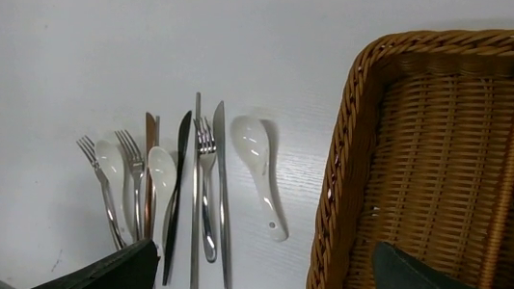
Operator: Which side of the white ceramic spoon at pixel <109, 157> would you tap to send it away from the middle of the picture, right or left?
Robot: right
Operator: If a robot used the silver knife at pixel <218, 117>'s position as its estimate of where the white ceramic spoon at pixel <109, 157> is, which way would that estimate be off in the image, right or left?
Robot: right
